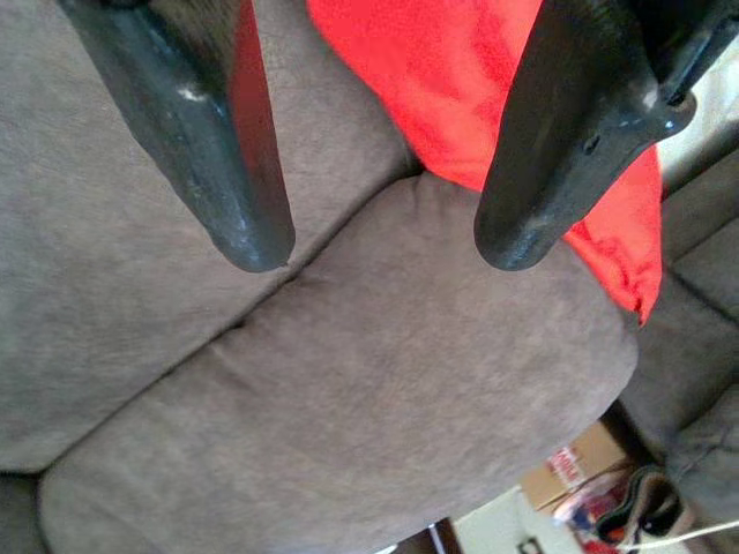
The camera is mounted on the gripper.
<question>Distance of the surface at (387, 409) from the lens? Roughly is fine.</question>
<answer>From the viewpoint of this photo, the surface at (387, 409) is 0.32 m away.</answer>
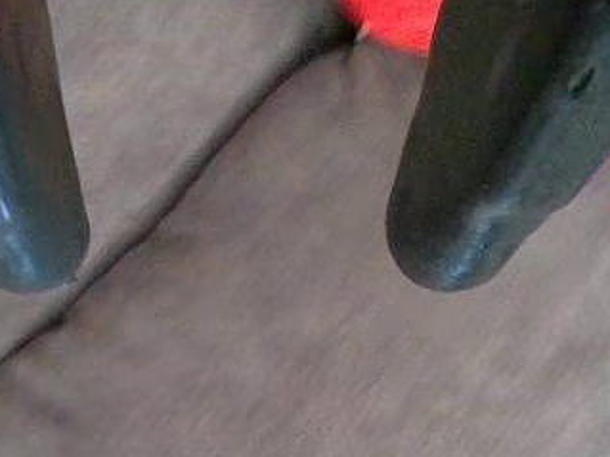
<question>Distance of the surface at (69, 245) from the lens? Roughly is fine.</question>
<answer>From the viewpoint of this photo, the surface at (69, 245) is 0.09 m away.</answer>
